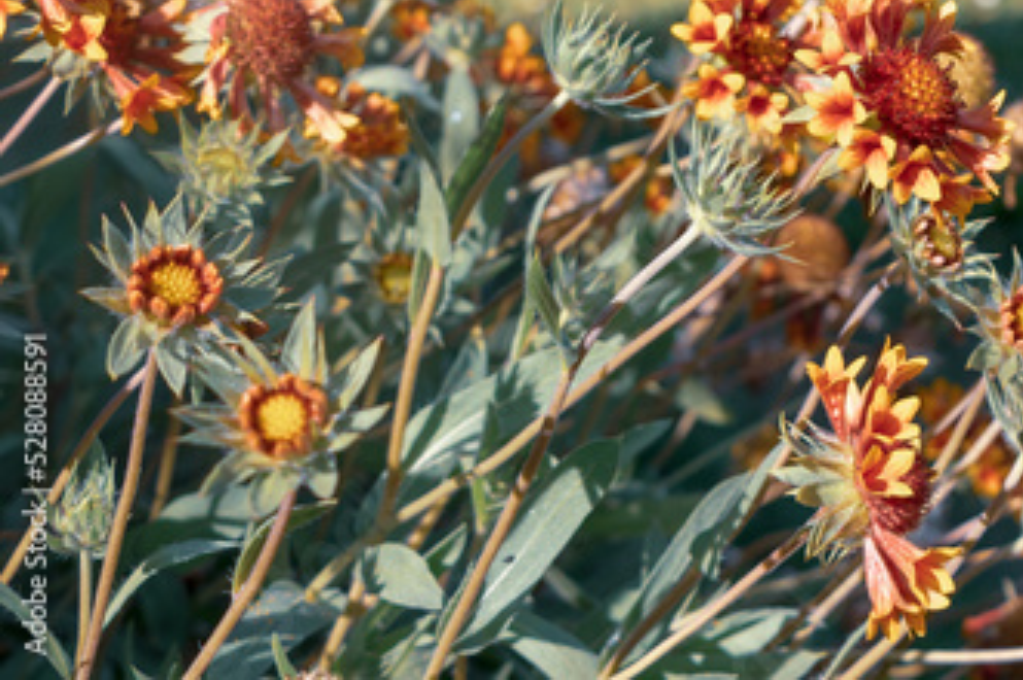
Query: How far is the red flower center at <910, 94> from where the picture was taken?
1. 18.2in 2. 32.1in
Result: 1
Query: Tell me the distance between the open bloom facing camera at <873, 486> and the thin stem at <533, 428>.
1. 4.7in 2. 3.1in
Result: 2
Query: The thin stem at <533, 428>: less than 8in from camera?
1. No 2. Yes
Result: 1
Query: Judging from the image, how far is pixel <718, 60> from the red flower center at <910, 94>?
1. 5.3in 2. 3.2in 3. 1.1in 4. 1.9in
Result: 4
Query: What's the distance to the open bloom facing camera at <873, 486> from the camera position?
1. 33.7in 2. 17.7in
Result: 2
